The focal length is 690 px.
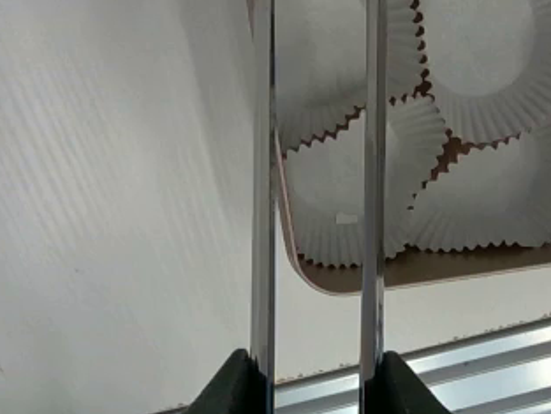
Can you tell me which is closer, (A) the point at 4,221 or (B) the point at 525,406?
(A) the point at 4,221

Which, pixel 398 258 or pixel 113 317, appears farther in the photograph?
pixel 113 317

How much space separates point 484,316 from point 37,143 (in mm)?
225

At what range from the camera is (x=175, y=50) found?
29.4 cm

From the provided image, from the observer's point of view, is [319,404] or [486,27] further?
[319,404]

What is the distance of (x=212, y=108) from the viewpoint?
0.302 meters

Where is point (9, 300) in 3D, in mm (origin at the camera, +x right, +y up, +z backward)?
(-123, -44, -329)

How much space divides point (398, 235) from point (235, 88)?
3.64 inches

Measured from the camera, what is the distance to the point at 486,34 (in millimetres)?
288

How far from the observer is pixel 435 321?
34.1cm

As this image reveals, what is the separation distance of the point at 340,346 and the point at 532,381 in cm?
10.9

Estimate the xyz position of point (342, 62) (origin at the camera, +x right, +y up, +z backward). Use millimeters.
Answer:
(28, 59, -293)

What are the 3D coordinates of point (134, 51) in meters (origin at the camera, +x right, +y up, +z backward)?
(-0.056, 0.062, -0.293)

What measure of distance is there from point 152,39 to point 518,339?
22.8 centimetres

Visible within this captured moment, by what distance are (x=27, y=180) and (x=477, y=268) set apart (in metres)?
0.196

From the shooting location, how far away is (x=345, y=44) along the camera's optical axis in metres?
0.291

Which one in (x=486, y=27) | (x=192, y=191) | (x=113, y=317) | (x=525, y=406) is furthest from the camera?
(x=525, y=406)

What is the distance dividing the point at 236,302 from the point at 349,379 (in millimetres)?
74

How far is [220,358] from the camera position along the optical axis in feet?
1.128

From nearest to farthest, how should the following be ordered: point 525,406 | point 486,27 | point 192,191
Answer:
point 486,27 → point 192,191 → point 525,406

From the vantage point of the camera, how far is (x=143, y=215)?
12.48 inches

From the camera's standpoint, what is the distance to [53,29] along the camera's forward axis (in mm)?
289

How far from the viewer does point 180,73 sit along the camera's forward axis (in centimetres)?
29.7
